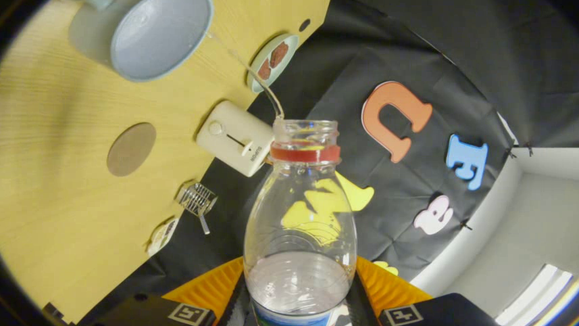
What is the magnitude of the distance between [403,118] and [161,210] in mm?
1005

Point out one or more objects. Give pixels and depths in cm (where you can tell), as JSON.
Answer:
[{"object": "wooden table", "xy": [62, 210]}, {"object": "cup", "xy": [146, 30], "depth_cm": 10.7}, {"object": "small wire rack", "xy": [196, 199]}, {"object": "round brown coaster", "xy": [131, 149], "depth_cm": 30.3}, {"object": "bottle", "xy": [300, 237], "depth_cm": 9.0}, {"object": "small plate", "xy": [273, 59], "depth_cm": 54.7}]

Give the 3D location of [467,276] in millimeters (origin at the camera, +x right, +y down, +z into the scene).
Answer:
(1571, 1142, 1207)

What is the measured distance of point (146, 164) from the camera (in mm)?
383

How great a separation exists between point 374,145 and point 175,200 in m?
0.796

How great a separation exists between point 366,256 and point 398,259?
218 millimetres

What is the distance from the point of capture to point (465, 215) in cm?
98.4

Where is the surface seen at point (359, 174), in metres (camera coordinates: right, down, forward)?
(0.284, 0.054, 0.874)

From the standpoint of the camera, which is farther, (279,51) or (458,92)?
(458,92)

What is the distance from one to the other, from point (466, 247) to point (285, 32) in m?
1.858

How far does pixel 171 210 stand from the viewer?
708 millimetres

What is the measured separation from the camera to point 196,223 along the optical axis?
0.856 meters

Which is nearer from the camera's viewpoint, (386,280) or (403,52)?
(386,280)

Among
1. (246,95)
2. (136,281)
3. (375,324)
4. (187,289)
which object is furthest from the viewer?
(136,281)

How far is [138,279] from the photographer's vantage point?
76.9 cm

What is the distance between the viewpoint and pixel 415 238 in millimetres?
975

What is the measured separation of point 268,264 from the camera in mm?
92

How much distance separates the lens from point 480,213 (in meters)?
1.067
